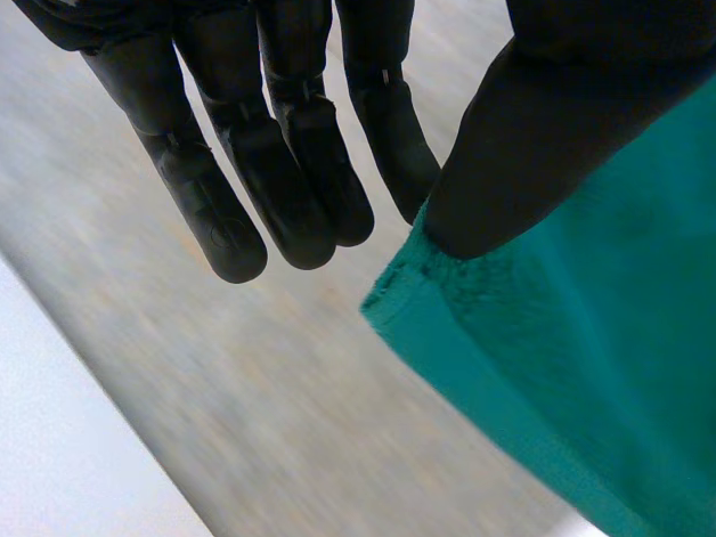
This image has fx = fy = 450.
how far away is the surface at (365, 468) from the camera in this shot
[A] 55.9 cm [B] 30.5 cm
[A] 55.9 cm
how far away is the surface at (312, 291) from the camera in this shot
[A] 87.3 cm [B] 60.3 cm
[B] 60.3 cm
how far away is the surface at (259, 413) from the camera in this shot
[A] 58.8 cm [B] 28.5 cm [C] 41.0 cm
[A] 58.8 cm
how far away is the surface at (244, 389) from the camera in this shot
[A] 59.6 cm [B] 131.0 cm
[A] 59.6 cm
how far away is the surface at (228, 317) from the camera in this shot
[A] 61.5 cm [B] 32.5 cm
[A] 61.5 cm
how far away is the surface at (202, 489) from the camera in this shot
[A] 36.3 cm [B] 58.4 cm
[B] 58.4 cm
